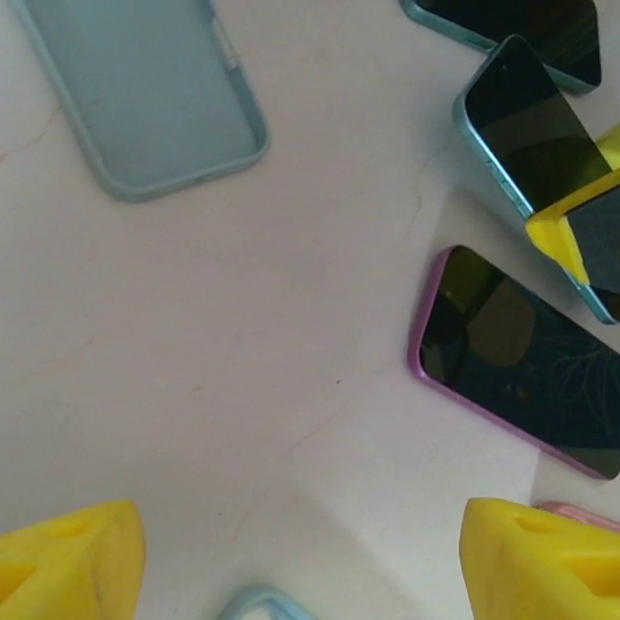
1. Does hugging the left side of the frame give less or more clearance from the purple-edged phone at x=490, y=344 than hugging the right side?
More.
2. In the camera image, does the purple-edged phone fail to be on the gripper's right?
No.
